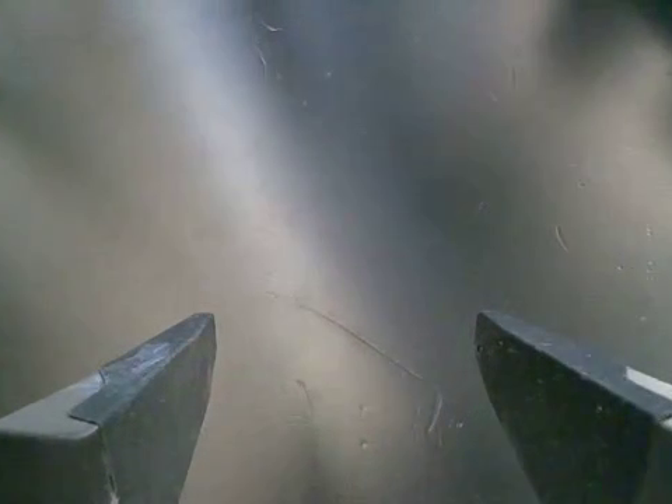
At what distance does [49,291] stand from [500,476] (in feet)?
0.677

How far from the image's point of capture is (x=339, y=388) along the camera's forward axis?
0.577 feet

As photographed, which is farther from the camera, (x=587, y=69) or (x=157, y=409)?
(x=587, y=69)

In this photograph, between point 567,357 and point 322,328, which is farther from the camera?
point 322,328

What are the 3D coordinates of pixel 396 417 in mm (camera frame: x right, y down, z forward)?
(22, 62, 170)

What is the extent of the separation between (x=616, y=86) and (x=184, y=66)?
228mm

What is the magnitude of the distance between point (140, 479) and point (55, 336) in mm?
161

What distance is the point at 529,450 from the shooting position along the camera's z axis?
0.087 metres

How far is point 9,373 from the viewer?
190 millimetres

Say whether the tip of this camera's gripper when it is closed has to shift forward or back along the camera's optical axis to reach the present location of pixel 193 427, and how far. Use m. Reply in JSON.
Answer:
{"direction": "back", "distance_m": 0.020}

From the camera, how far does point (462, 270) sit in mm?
192

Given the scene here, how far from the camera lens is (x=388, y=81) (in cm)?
24.0

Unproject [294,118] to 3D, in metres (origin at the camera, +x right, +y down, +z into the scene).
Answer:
(-0.022, -0.069, 0.235)

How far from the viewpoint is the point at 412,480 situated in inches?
6.33

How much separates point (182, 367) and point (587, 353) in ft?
0.242

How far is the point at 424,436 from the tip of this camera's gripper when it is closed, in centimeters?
8.0

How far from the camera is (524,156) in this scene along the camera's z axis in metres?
0.213

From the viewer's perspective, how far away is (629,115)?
21.7 centimetres

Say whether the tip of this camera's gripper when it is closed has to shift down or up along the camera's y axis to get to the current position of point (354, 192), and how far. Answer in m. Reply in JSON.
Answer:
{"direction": "up", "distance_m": 0.046}

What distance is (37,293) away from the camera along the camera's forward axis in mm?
206

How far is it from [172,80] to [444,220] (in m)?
0.174

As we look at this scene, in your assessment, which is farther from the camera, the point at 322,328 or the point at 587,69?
the point at 587,69

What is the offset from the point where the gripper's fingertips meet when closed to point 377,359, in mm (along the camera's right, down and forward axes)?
(13, 23, 70)

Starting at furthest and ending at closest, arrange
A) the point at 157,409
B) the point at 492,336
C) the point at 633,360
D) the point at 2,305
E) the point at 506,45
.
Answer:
1. the point at 506,45
2. the point at 2,305
3. the point at 633,360
4. the point at 492,336
5. the point at 157,409

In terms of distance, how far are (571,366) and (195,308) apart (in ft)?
0.509

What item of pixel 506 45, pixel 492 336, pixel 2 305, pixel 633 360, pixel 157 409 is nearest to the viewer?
pixel 157 409

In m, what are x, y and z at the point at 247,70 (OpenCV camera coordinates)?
(-0.051, -0.102, 0.254)
